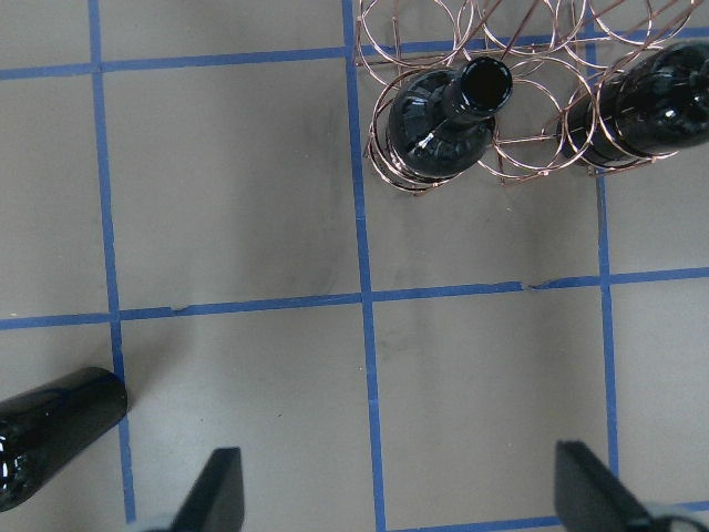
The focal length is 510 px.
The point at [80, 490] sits 50.0 centimetres from the camera.
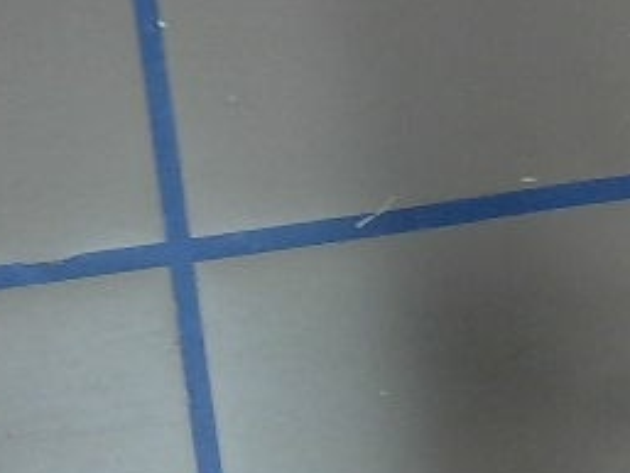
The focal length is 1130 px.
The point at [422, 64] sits 44.7 centimetres from the camera.
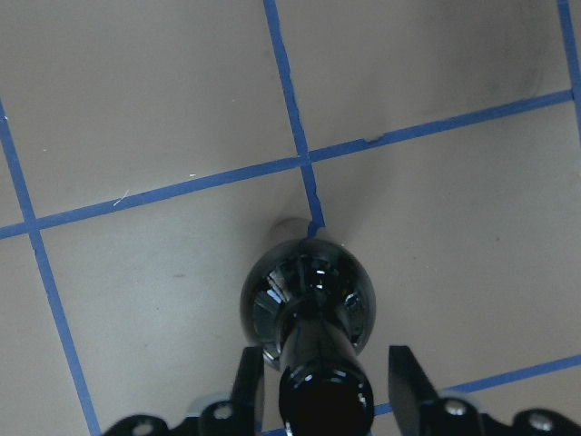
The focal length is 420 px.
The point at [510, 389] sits 39.1 centimetres from the camera.
